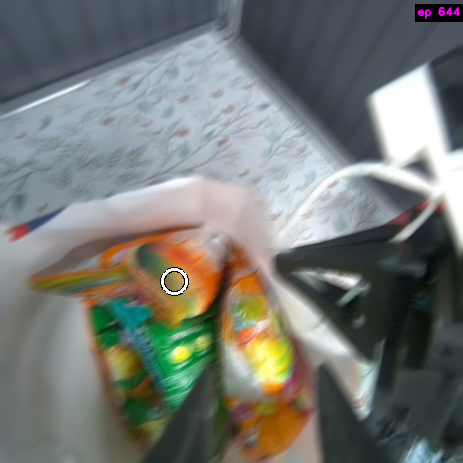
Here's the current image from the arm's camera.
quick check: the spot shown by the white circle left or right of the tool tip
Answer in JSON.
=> {"value": "left"}
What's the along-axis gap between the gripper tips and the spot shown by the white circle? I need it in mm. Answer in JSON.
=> {"value_mm": 99}
